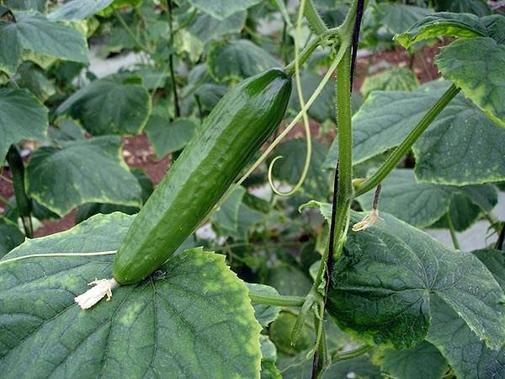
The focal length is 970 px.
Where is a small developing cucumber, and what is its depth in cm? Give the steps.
Location: (202, 173)
Edge pixels: (118, 282), (283, 72)
Apparent size = sqrt((283 - 118)^2 + (282 - 72)^2) = 267 px
True size: about 14.4 cm
Distance from the camera = focal length * true size / apparent size = 970 * 14.4 / 267 = 52.3 cm
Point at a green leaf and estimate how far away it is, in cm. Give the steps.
Location: (429, 200)
Edge pixels: (358, 197), (493, 205)
Apparent size = sqrt((493 - 358)^2 + (205 - 197)^2) = 135 px
True size: about 11.9 cm
Distance from the camera = focal length * true size / apparent size = 970 * 11.9 / 135 = 85.5 cm
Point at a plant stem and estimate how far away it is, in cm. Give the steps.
Location: (407, 142)
Edge pixels: (357, 196), (456, 88)
Apparent size = sqrt((456 - 357)^2 + (196 - 88)^2) = 147 px
True size: about 8.5 cm
Distance from the camera = focal length * true size / apparent size = 970 * 8.5 / 147 = 56.1 cm
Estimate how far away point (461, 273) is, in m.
0.609
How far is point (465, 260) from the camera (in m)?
0.624
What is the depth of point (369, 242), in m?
0.595
